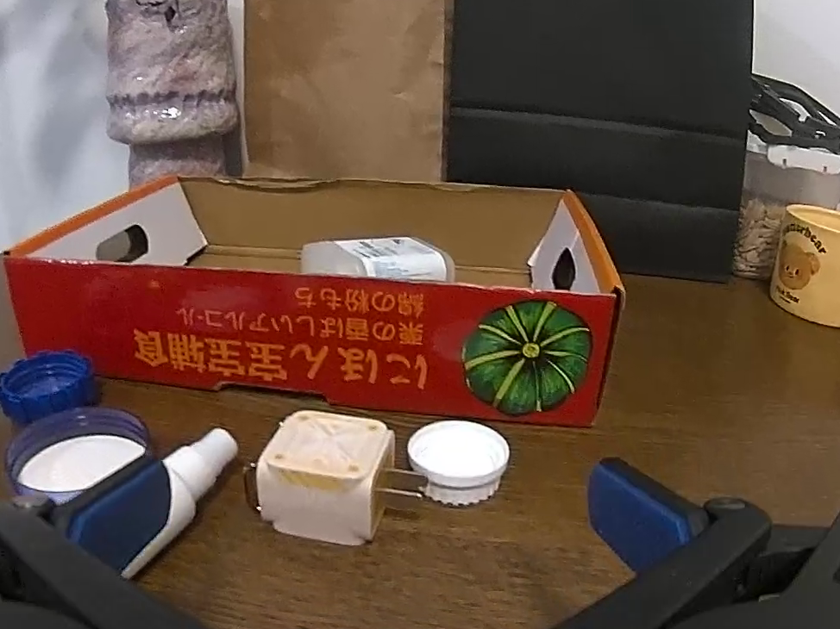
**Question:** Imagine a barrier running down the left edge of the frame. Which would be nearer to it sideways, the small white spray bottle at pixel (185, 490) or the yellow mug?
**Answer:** The small white spray bottle

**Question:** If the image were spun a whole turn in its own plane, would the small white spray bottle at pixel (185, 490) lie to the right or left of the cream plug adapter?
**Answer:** Left

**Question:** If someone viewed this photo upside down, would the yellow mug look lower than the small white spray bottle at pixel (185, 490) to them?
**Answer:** Yes

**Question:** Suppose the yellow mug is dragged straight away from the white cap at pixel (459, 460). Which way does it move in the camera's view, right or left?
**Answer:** Right

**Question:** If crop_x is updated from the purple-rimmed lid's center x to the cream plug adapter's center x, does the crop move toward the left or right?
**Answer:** Right

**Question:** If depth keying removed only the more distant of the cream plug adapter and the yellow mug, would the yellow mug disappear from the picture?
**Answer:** Yes

